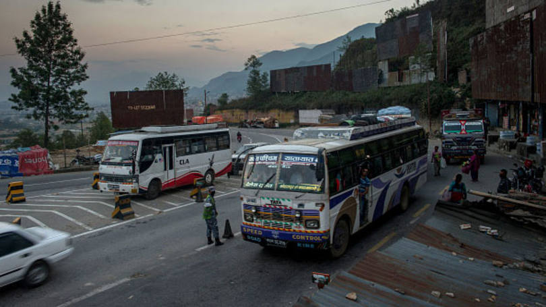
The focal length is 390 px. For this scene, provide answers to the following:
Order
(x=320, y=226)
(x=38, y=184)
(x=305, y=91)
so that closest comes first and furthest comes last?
(x=320, y=226), (x=38, y=184), (x=305, y=91)

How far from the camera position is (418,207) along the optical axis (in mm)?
14188

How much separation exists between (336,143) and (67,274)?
7199mm

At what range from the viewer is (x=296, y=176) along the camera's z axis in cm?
887

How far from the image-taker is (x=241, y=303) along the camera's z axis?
7.23m

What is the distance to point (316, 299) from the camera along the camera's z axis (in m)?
4.71

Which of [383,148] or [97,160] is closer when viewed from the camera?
[383,148]

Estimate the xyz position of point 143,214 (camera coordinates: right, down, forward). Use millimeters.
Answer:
(-5012, 2355, 15141)

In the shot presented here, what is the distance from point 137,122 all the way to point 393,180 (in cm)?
3977

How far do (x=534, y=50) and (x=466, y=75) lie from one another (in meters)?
24.0

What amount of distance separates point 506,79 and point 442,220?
86.1ft

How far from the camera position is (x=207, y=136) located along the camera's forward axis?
20.4m

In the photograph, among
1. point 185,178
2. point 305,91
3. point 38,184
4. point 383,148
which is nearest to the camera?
point 383,148

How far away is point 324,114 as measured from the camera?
6097 cm

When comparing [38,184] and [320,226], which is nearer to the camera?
[320,226]

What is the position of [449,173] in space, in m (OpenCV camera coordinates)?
(9.86, 1.09, 21.73)

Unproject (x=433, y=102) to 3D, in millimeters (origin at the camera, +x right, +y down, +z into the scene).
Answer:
(19336, -6081, 46906)

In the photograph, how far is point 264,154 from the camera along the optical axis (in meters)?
9.41

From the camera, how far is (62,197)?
61.2 ft

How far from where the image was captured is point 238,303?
7.22m

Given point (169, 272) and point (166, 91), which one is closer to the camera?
point (169, 272)

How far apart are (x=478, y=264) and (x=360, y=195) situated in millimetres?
4015

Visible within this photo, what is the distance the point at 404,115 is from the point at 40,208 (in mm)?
32272
